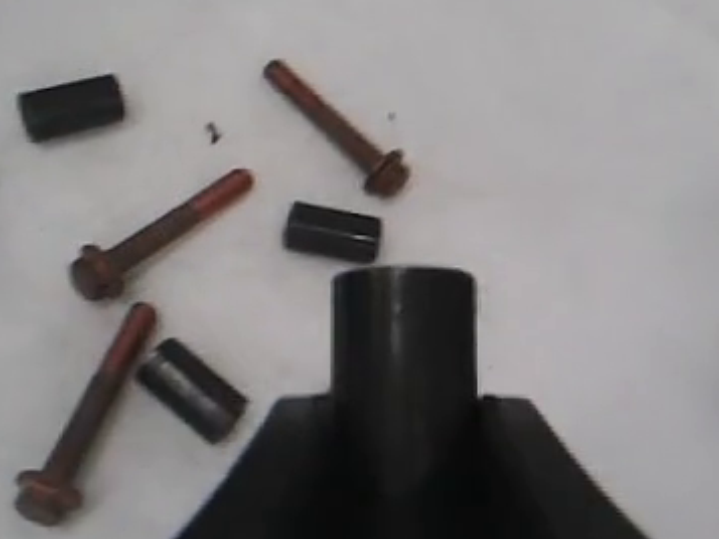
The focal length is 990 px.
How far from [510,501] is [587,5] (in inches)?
14.61

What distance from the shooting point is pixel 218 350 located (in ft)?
1.08

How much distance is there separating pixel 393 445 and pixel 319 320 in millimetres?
232

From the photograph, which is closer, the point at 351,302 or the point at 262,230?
the point at 351,302

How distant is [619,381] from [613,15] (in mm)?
170

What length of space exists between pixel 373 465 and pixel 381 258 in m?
0.25

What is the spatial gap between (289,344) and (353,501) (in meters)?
0.23

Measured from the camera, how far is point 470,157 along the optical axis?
0.38 m

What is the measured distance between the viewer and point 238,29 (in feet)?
1.26

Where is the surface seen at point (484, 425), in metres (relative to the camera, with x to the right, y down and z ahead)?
(0.014, 0.017, 0.108)

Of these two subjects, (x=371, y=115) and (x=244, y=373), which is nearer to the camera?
(x=244, y=373)

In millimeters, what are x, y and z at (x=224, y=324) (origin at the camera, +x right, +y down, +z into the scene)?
(-45, 18, 333)

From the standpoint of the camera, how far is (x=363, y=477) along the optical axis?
110mm

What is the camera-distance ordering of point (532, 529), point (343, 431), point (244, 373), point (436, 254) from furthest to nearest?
point (436, 254)
point (244, 373)
point (343, 431)
point (532, 529)

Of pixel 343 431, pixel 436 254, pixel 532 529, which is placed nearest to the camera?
pixel 532 529

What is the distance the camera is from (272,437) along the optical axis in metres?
0.10

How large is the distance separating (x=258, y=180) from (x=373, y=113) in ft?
0.18

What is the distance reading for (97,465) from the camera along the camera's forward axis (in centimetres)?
30.6

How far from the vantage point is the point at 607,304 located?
36.5 centimetres

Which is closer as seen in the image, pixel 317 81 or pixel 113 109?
pixel 113 109

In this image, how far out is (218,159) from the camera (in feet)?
1.18

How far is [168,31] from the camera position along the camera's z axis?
0.38 metres

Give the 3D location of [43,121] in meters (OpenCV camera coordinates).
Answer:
(-0.106, -0.050, 0.337)
